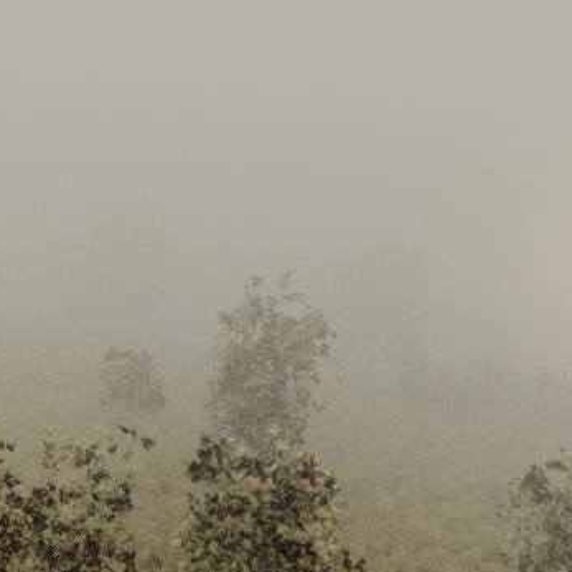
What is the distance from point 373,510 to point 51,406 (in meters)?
12.9

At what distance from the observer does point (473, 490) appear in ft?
72.8

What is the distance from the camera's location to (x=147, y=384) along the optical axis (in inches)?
968

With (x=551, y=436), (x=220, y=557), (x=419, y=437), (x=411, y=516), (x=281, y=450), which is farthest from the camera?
(x=551, y=436)

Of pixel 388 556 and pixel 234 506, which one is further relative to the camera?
pixel 388 556

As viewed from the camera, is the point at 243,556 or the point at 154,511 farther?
the point at 154,511

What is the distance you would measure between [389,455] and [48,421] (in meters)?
14.4

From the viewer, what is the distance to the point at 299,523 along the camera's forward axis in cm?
893

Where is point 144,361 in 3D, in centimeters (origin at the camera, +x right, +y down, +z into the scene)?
(-696, 361, 2540)

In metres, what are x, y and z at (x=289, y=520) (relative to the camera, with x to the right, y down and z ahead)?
(-0.04, 4.02, 9.92)

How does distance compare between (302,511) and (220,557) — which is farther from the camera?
(302,511)

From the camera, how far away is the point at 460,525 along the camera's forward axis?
17.8 metres

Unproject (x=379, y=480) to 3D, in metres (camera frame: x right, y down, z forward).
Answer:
(3.09, 6.69, 20.24)

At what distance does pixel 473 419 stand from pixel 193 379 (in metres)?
19.2

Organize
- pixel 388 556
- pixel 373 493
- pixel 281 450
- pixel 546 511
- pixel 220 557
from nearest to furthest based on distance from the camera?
pixel 220 557, pixel 281 450, pixel 546 511, pixel 388 556, pixel 373 493

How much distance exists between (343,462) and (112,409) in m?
10.2

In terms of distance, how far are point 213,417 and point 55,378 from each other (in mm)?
15238
